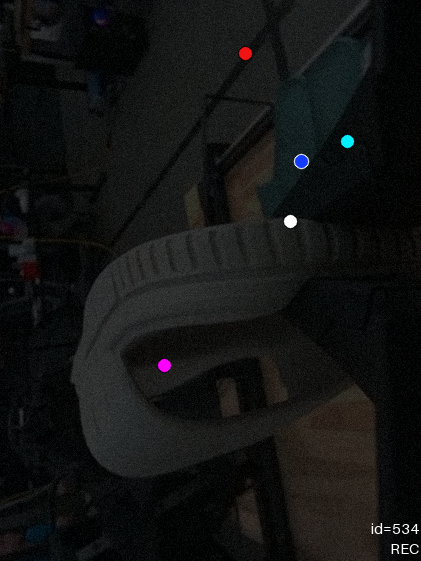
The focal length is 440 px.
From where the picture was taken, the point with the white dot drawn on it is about 3.3 inches away.
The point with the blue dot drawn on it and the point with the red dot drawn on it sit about 80.9 inches from each other.
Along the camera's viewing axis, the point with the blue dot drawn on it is 22.4 inches out.
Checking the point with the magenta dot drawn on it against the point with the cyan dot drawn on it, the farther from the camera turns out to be the point with the magenta dot drawn on it.
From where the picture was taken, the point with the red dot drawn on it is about 92.4 inches away.
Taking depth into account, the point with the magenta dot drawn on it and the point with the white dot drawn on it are 2.7 inches apart.
